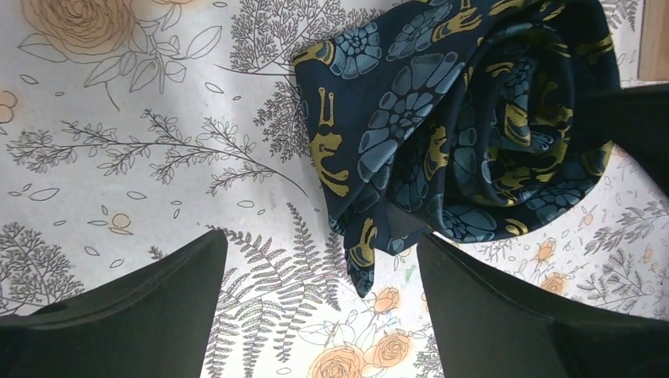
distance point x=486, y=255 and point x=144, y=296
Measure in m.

My estimate is 0.235 meters.

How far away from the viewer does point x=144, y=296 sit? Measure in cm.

The camera is 8.3 centimeters from point x=144, y=296.

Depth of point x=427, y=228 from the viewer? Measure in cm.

Roughly 20.5 centimeters.

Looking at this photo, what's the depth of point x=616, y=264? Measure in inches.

Roughly 12.6 inches.

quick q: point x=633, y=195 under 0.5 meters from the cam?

yes

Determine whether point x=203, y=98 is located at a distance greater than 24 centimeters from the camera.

no

